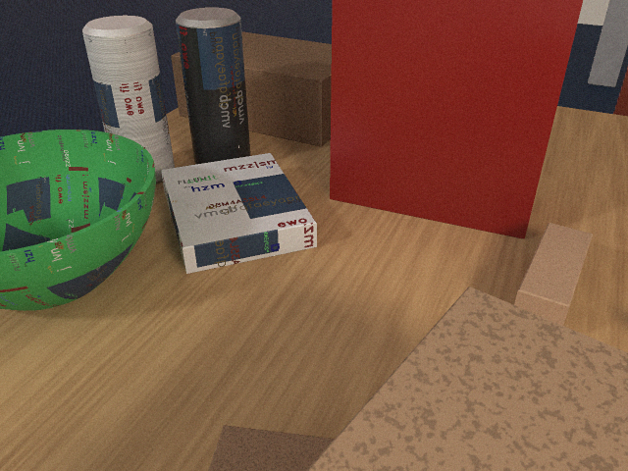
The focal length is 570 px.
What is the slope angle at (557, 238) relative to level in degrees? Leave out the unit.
0
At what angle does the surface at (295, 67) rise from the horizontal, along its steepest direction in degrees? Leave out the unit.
0
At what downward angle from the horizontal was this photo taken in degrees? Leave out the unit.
34
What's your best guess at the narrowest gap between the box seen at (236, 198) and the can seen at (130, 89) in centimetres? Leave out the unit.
1.5
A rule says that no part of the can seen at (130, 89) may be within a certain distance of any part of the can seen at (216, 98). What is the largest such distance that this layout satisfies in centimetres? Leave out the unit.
1.9
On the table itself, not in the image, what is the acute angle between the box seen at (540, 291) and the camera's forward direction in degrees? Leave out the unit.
30
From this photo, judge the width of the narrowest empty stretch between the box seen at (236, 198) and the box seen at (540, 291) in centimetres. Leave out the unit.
14.5
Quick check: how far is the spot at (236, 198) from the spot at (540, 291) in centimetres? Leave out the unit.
22.7
